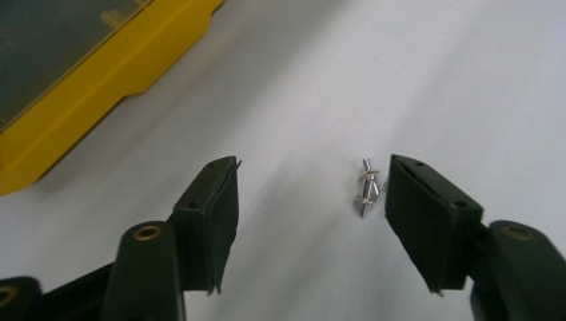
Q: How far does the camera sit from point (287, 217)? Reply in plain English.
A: It's 131 millimetres away.
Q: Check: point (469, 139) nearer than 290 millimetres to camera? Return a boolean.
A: true
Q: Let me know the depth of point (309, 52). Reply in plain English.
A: Maybe 157 millimetres.
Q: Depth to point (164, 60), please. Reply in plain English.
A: Point (164, 60) sits about 149 millimetres away.
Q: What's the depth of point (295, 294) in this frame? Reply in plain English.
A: About 121 millimetres.
